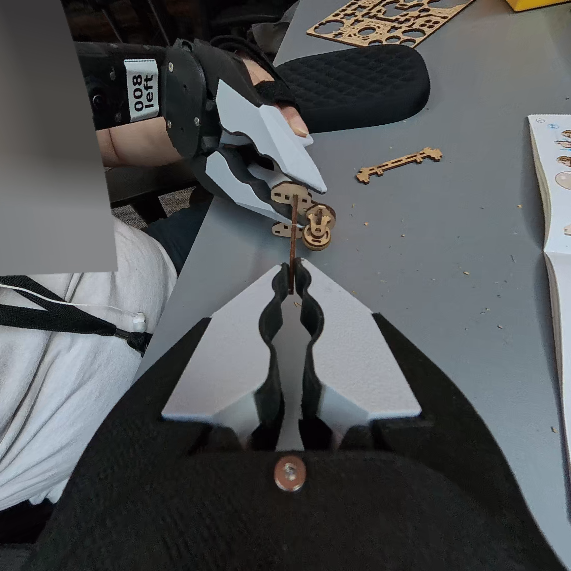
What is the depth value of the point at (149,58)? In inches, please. 7.7
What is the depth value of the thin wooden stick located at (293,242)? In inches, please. 6.2
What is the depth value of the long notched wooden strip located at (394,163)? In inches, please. 9.3
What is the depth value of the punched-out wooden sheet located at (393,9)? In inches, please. 14.9
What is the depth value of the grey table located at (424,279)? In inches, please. 7.2
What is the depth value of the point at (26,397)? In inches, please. 8.2
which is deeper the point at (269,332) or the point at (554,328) point at (554,328)
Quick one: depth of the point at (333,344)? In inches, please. 3.2
